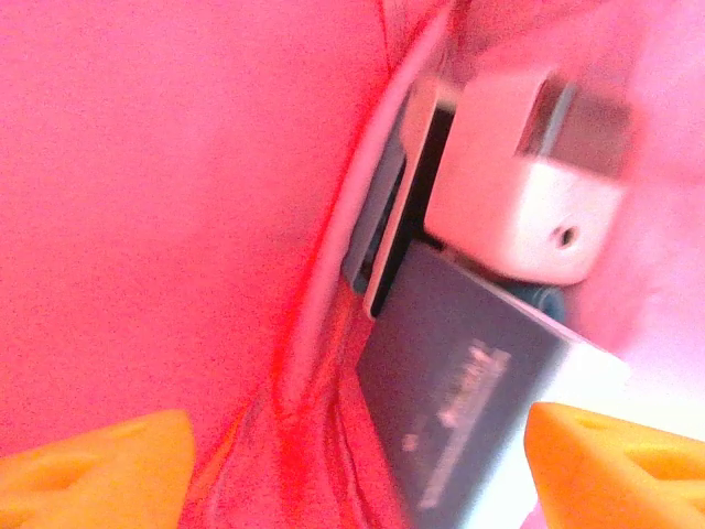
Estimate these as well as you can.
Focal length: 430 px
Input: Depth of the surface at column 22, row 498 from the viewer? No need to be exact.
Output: Estimated at 0.06 m.
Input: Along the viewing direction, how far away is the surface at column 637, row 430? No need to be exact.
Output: Depth: 0.08 m.
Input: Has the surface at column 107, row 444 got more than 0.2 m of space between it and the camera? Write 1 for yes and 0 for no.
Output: 0
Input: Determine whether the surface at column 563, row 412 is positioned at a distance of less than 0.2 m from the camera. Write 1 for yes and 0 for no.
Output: 1
